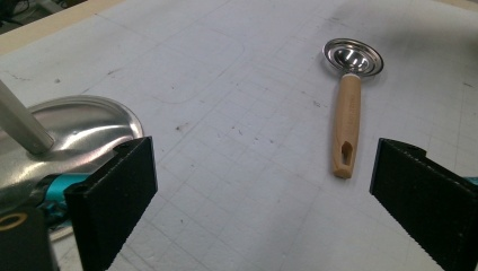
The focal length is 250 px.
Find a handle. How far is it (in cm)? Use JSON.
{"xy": [347, 110], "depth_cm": 23.5}
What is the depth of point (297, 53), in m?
0.32
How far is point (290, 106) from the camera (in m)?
0.26
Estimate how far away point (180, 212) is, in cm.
18.5
